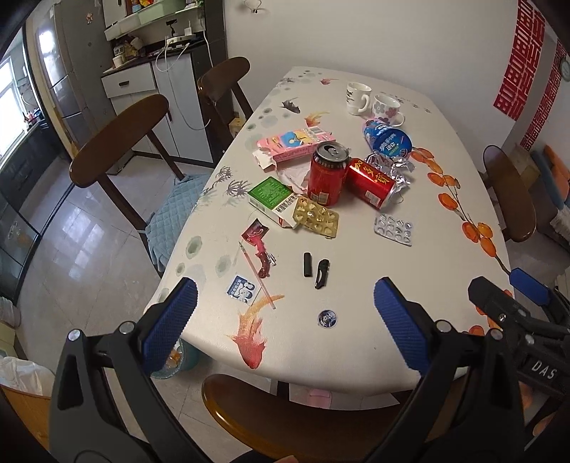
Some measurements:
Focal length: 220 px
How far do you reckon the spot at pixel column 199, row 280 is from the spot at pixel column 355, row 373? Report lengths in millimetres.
282 millimetres
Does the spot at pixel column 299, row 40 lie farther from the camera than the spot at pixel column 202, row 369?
Yes
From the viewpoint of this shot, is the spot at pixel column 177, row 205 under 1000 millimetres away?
Yes
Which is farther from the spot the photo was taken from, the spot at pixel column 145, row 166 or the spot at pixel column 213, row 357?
The spot at pixel column 145, row 166
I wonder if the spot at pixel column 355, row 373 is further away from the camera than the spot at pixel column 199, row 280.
No
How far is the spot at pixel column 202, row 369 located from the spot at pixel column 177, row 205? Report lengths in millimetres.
754 millimetres
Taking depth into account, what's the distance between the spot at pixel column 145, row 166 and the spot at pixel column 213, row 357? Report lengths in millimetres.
1835 millimetres
